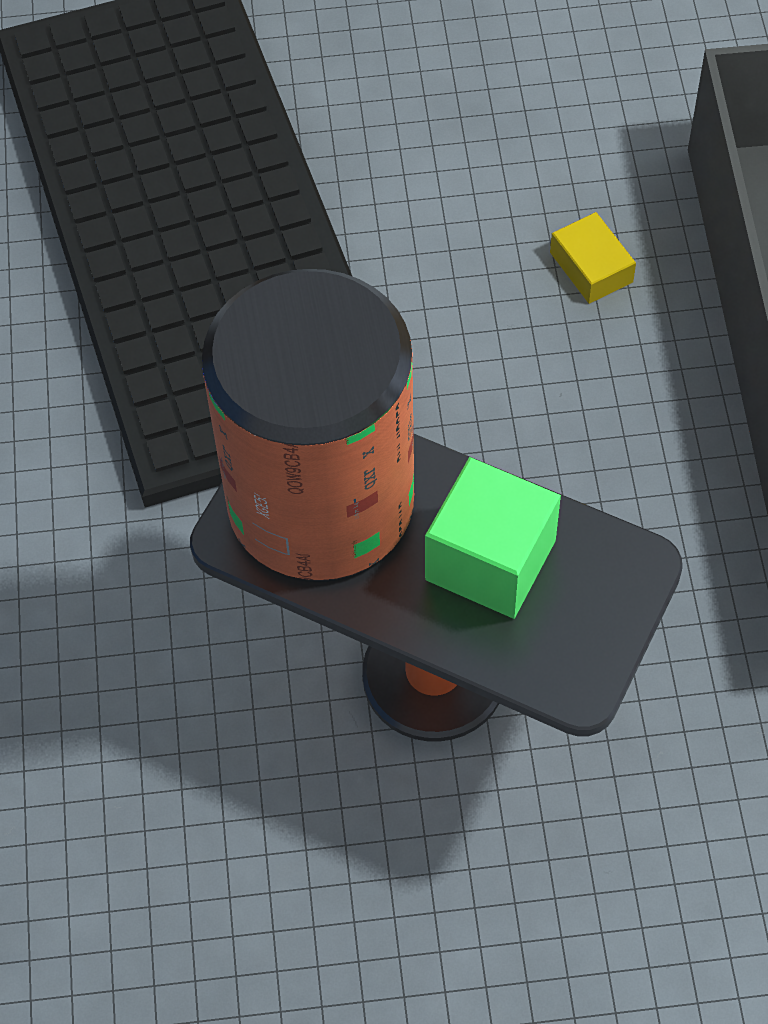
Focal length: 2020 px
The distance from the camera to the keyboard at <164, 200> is 100.7 cm.
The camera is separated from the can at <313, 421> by 69.3 cm.
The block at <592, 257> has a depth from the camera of 98.5 cm.
